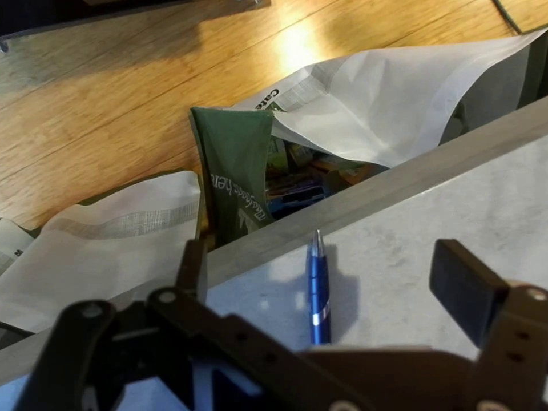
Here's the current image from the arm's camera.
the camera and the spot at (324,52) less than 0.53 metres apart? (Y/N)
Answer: N
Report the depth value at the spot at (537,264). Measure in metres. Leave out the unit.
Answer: 0.264
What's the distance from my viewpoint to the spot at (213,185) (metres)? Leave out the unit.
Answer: 0.915
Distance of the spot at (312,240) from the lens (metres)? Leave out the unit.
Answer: 0.251
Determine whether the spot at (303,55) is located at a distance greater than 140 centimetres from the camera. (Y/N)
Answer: N
